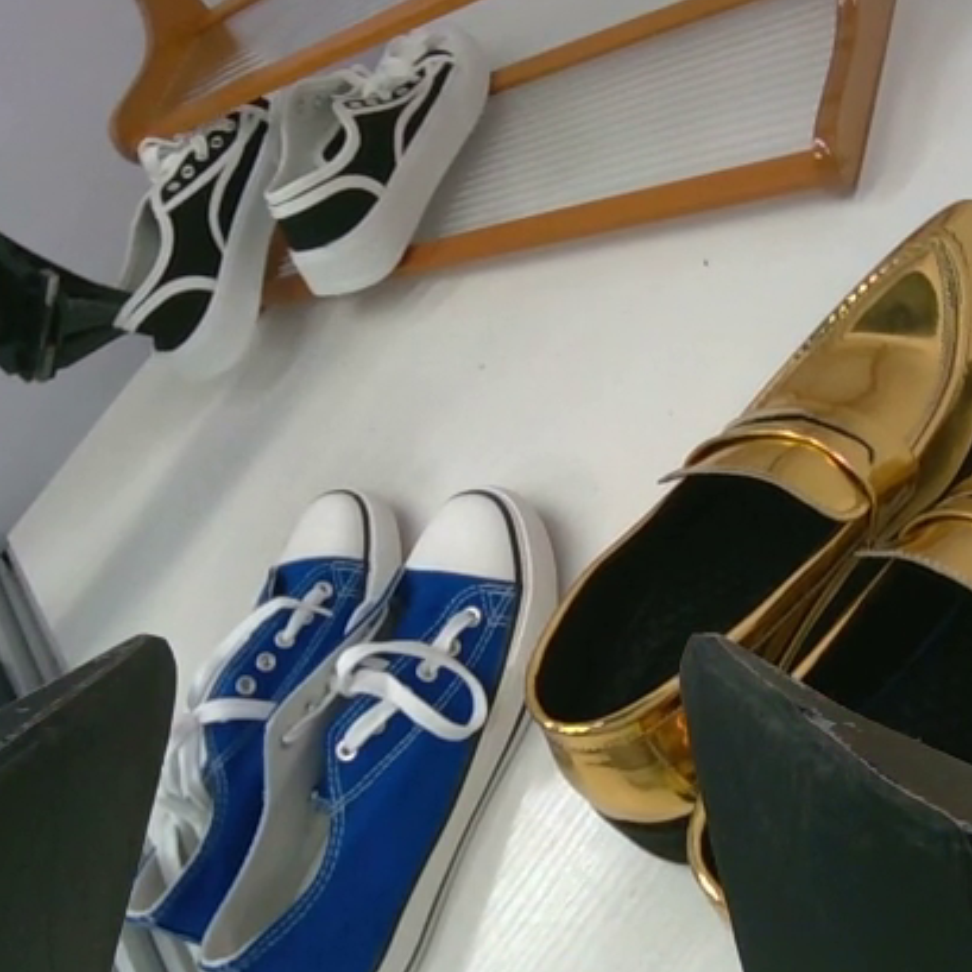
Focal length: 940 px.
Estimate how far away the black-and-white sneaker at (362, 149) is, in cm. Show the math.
Actual span ≈ 11.6 cm
Edges: (286, 107), (433, 189)
Span in the image = sqrt((433 - 286)^2 + (189 - 107)^2) = 168 px
Distance = focal length * actual span / span in the image = 940 * 11.6 / 168 = 64.9 cm
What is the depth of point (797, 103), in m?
0.51
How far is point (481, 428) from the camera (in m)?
0.55
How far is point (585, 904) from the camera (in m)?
0.37
